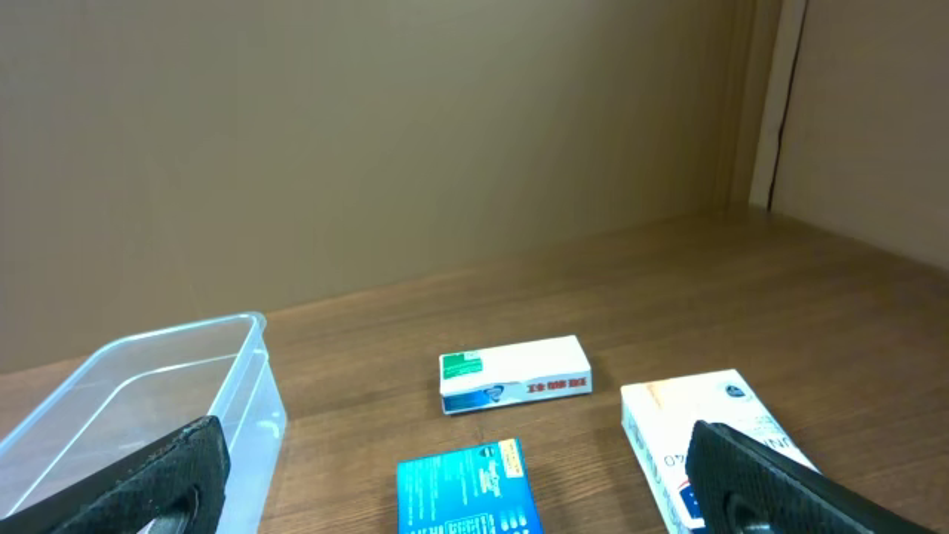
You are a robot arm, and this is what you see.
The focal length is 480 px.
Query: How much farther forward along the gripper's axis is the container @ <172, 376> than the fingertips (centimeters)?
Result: 24.3cm
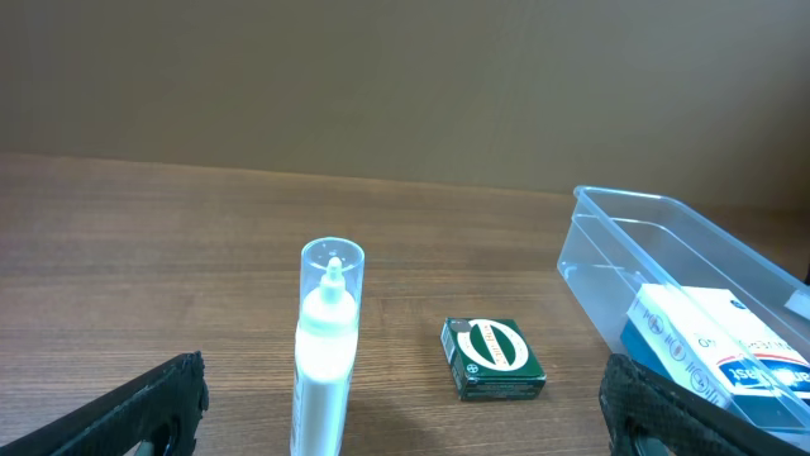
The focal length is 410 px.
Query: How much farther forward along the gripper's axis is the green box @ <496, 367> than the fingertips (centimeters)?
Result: 15.6cm
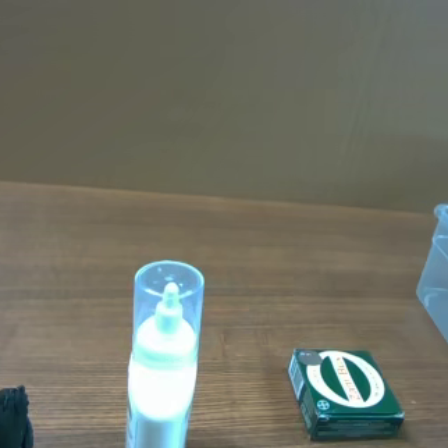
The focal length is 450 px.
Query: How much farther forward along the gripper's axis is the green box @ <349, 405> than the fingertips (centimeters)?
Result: 15.5cm
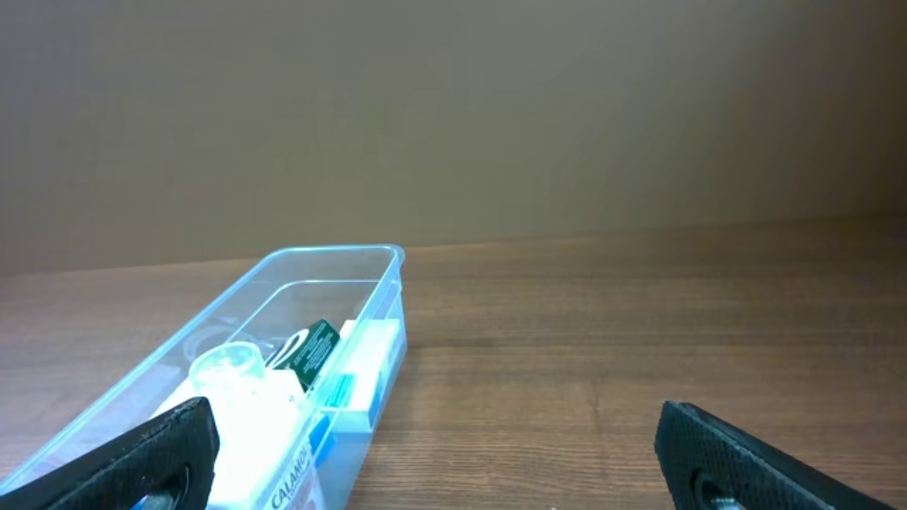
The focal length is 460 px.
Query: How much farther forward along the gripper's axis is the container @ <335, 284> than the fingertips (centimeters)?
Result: 30.5cm
